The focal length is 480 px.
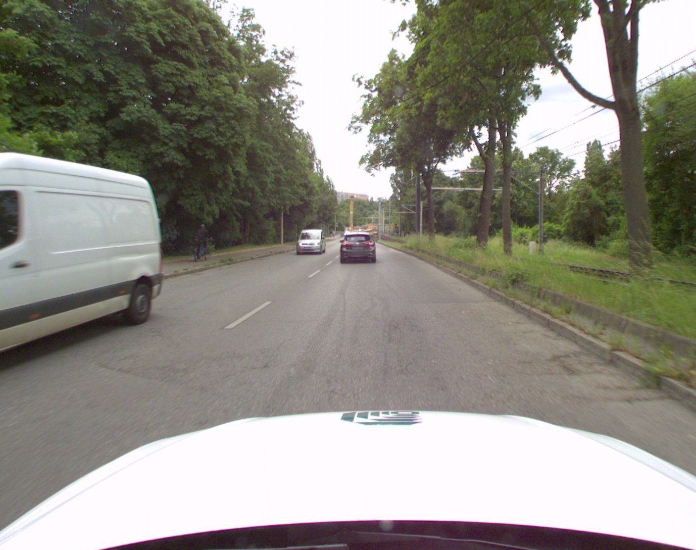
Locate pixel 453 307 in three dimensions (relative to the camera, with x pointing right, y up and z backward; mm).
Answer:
(2110, -620, -9453)

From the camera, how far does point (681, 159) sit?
26.4m

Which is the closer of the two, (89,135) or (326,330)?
(326,330)

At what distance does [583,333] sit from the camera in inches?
247

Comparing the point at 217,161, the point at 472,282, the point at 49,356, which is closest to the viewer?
the point at 49,356

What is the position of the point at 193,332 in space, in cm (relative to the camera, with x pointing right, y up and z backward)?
(-235, -85, -763)

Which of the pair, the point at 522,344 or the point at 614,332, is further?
the point at 522,344

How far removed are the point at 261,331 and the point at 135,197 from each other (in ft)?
11.2

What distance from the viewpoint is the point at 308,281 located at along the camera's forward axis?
1514cm

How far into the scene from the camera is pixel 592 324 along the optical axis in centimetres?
648

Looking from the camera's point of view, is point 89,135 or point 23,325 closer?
point 23,325

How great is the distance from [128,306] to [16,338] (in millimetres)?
2609

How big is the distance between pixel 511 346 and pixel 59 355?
18.9ft

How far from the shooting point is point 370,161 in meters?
30.8

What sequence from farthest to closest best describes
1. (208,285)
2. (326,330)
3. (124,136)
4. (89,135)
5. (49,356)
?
(124,136) > (89,135) > (208,285) > (326,330) > (49,356)

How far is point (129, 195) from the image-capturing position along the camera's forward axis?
27.3ft

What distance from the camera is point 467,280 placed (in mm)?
14009

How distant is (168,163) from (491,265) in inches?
732

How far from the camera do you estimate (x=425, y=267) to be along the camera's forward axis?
19.9 meters

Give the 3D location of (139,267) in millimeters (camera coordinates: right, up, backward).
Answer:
(-3555, 152, -8489)

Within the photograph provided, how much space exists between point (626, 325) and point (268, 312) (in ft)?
19.6

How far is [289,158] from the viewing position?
44431 mm

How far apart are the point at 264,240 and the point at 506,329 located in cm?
4186
